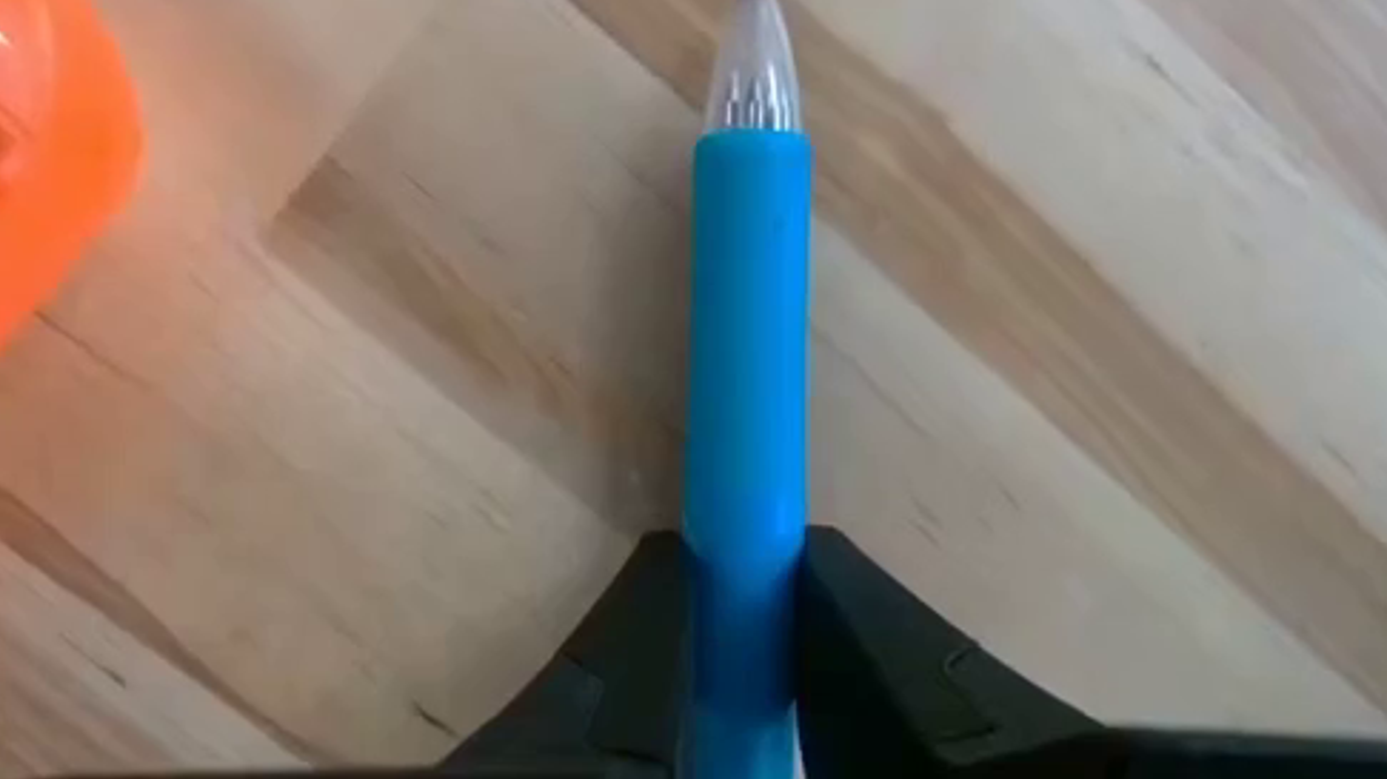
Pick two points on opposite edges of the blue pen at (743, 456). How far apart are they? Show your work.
Physical span ≈ 1.3 cm
Edge pixels: (684, 455), (807, 458)
Span in pixels = √((807 - 684)² + (458 - 455)²) = 123 px
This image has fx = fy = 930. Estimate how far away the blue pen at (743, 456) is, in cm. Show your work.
Depth = focal length × physical span / span in pixels = 930 × 1.3 / 123 = 9.8 cm
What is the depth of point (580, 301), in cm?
10.6
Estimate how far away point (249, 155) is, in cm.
10.2
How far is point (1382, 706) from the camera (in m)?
0.117
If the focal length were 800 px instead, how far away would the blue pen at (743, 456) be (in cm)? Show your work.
Depth = focal length × physical span / span in pixels = 800 × 1.3 / 123 = 8.5 cm
